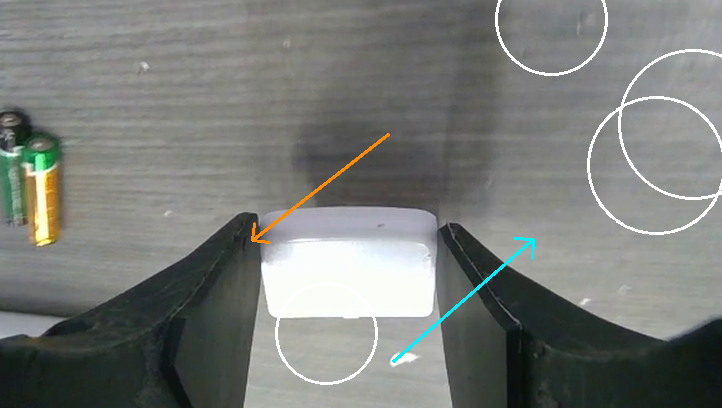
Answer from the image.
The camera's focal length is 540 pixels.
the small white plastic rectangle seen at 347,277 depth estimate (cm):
15.5
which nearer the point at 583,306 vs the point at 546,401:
point at 546,401
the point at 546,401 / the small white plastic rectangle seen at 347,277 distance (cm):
9.3
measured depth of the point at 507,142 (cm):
14.2
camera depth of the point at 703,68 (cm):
12.1
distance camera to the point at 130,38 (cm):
14.8
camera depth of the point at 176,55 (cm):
14.8
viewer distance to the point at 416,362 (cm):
19.9
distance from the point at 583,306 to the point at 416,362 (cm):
6.3
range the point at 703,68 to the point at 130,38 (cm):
14.6
